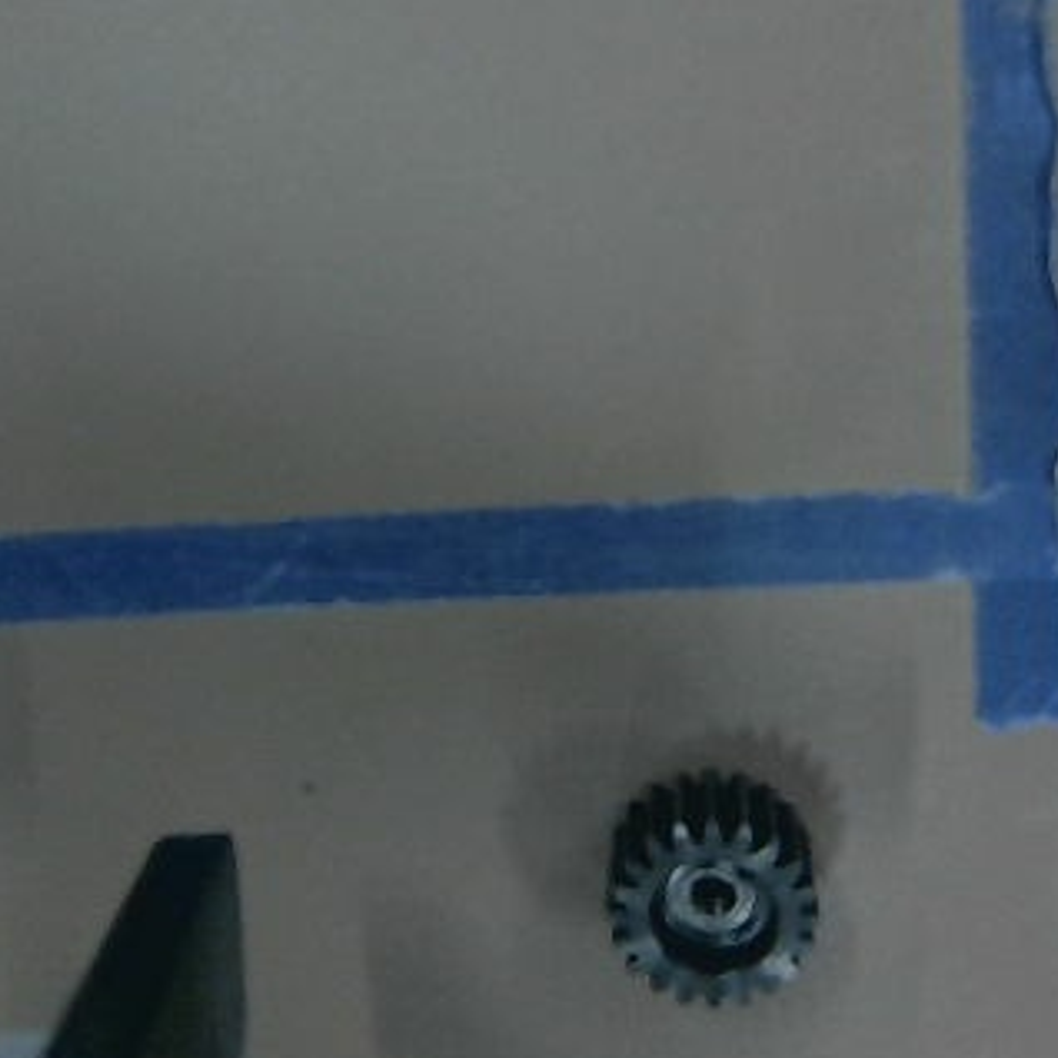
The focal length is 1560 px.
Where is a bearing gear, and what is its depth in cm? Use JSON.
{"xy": [713, 899], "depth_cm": 16.9}
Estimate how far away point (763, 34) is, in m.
0.149
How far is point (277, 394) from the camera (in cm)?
16.1
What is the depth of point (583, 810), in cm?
17.0
